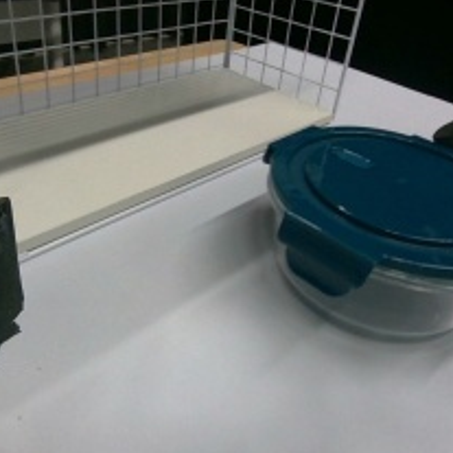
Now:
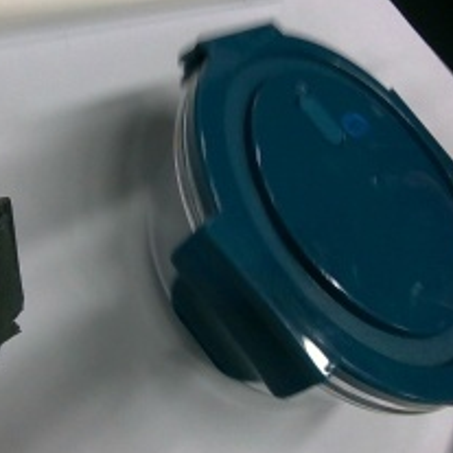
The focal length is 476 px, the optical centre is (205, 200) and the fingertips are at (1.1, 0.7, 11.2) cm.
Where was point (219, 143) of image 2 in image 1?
[291, 185]
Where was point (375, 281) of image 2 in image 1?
[418, 223]
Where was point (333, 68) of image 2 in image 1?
[358, 135]
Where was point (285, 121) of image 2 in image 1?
[330, 166]
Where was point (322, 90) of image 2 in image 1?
[352, 146]
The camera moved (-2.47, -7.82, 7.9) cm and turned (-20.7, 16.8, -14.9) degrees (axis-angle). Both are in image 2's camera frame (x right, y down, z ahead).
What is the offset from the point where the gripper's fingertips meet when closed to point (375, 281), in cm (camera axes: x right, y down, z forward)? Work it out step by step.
In image 1: (418, 223)
Lens distortion: small
Without the rotation = (418, 223) rotated by (20.7, -16.8, 14.9) degrees = (280, 87)
Shift in y = 87 - 281 = -194 px
Pixels from centre = 87 - 200 = -113 px
Depth = (focal length × move down - pixels from centre × move ahead) / shift = (476 × (-7.82) - (-113) × 7.9) / (-194) = (-3722.32 - (-892.7)) / (-194) = -2829.62 / (-194) = 14.6 cm
Right of the camera = (x - centre x) × depth / focal length = (375 - 205) × 14.6 / 476 = 5.2 cm
Down from the camera = (y - centre y) × depth / focal length = (281 - 200) × 14.6 / 476 = 2.5 cm
Offset = (right, down, depth) - fingertips = (5.2, 2.5, 14.6) - (1.1, 0.7, 11.2) = (4.1, 1.8, 3.4) cm
Between the fingers? no
